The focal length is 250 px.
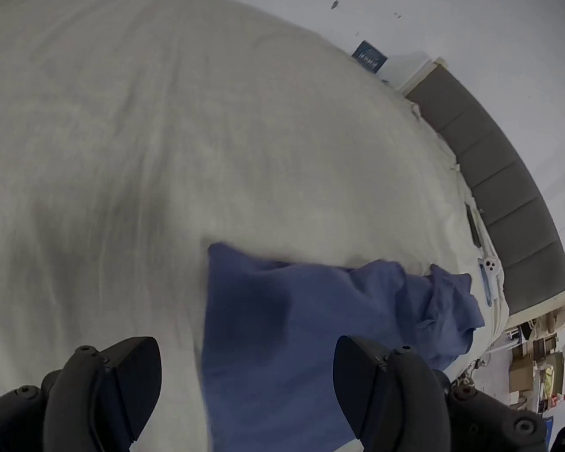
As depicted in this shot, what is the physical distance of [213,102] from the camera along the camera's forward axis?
0.244 meters

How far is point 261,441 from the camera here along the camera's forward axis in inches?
4.98

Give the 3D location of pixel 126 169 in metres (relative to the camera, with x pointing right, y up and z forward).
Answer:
(-0.115, 0.044, 0.156)

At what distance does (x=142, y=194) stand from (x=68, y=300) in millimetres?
90

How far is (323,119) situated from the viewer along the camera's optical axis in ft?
1.217

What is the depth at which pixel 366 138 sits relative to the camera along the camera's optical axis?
437 millimetres

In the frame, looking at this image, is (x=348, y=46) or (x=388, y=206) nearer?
(x=388, y=206)

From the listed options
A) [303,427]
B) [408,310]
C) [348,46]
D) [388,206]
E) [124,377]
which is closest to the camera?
[124,377]

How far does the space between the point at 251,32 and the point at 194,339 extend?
58.6 centimetres

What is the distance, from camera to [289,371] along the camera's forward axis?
157 mm

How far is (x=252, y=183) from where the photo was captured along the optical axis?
221 millimetres

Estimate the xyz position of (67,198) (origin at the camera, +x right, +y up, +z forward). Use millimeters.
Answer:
(-143, 19, 121)

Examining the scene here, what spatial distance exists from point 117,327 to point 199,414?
0.074 metres

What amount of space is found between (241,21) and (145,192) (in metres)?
0.559

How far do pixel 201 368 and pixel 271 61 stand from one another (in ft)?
1.533

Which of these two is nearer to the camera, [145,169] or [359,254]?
[145,169]

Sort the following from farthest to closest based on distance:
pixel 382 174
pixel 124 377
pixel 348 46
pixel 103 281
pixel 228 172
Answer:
pixel 348 46, pixel 382 174, pixel 228 172, pixel 103 281, pixel 124 377

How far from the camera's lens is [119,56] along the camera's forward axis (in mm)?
199

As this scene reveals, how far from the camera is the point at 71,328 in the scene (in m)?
0.095

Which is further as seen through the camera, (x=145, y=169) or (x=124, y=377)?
(x=145, y=169)

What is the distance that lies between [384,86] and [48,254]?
47.91 inches

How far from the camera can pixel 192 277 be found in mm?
153

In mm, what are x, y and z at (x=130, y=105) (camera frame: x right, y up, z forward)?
(-137, 114, 181)
